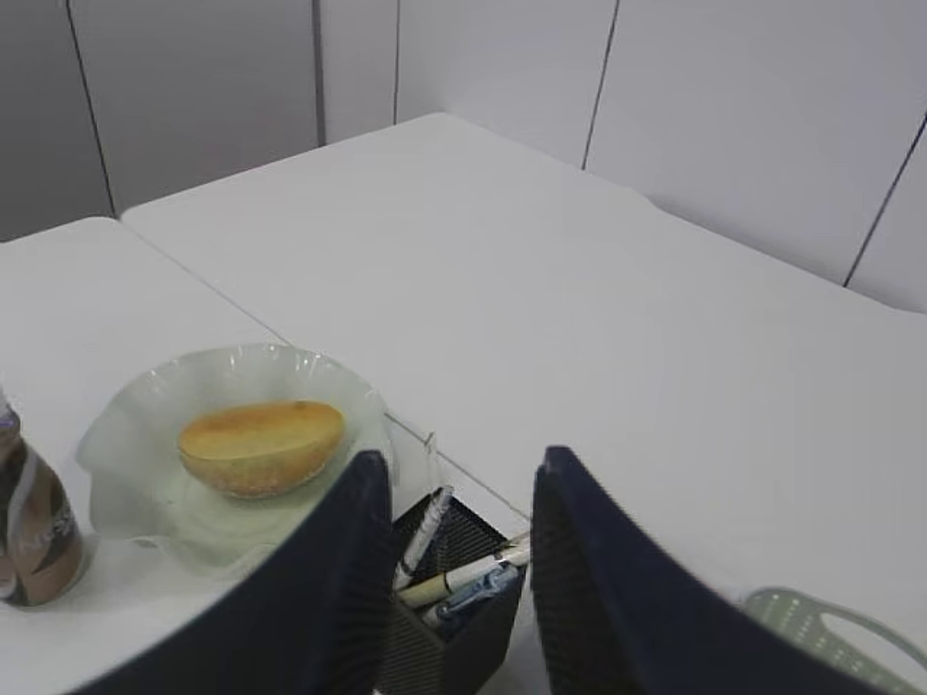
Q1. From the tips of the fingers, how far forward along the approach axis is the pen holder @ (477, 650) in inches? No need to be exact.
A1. 8 inches

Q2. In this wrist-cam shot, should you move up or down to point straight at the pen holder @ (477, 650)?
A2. down

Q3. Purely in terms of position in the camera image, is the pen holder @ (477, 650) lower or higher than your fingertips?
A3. lower

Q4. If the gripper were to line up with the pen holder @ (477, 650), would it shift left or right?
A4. right

